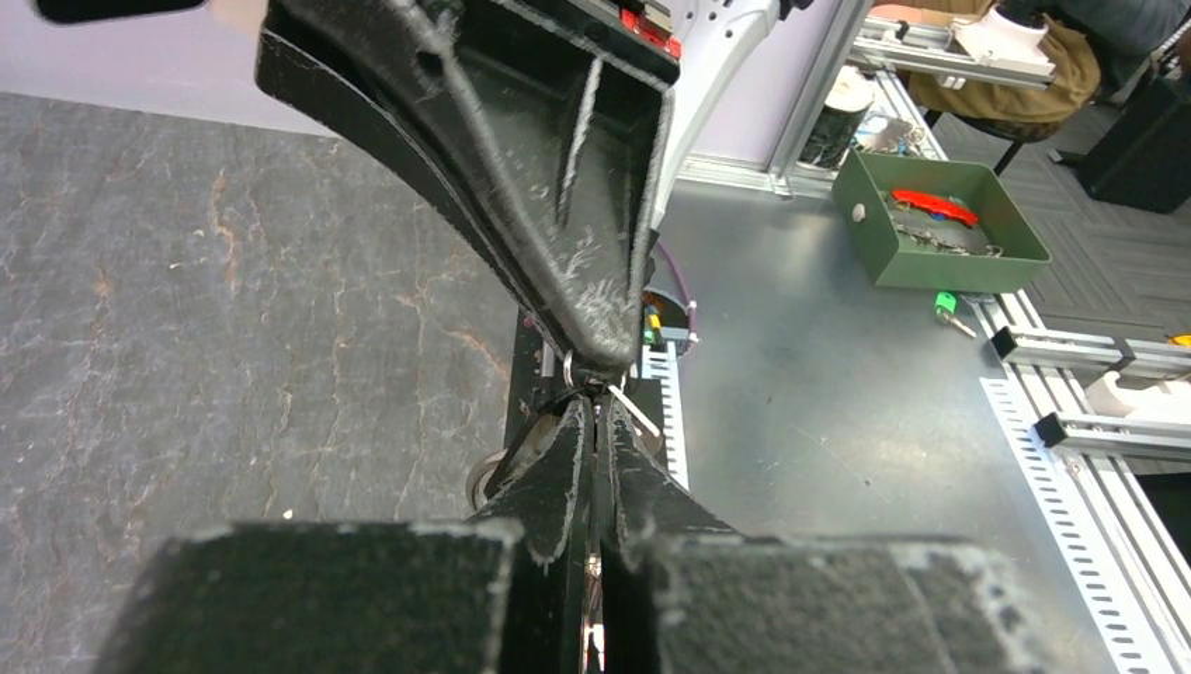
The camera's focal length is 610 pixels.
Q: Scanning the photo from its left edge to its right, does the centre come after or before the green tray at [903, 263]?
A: Before
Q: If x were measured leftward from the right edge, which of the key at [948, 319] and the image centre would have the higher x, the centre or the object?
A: The centre
